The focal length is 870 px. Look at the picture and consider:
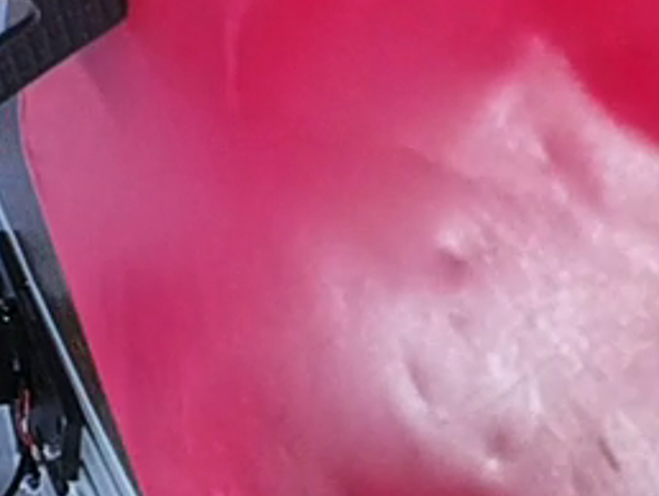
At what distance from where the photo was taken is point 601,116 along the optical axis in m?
0.069

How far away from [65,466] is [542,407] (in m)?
0.423

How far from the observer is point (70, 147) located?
17.9cm

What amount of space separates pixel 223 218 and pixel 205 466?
4.1cm

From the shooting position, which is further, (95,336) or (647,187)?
(95,336)

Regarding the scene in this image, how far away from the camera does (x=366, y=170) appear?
9.6 cm

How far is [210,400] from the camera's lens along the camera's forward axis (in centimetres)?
13.0

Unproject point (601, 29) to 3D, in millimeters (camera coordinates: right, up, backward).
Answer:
(22, 18, -68)

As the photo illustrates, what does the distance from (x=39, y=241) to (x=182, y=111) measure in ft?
1.266

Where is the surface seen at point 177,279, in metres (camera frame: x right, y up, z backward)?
(-0.024, -0.005, -0.138)

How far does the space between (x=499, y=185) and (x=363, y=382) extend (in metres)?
0.030

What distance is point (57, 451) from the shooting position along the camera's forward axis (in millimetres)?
449

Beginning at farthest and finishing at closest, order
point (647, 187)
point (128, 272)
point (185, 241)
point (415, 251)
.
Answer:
point (128, 272) → point (185, 241) → point (415, 251) → point (647, 187)

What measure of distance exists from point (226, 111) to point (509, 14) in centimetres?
5.5

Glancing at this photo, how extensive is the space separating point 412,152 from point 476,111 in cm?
1.0

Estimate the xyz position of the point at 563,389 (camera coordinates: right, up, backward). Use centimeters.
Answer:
(2.0, -1.2, -7.3)

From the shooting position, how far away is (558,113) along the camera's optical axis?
0.073 metres

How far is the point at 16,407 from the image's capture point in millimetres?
543

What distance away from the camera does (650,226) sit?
0.066 meters

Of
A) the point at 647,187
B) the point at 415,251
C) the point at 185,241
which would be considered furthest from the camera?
the point at 185,241

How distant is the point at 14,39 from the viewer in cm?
14.3

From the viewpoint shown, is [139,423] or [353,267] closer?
[353,267]

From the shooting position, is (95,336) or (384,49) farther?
(95,336)
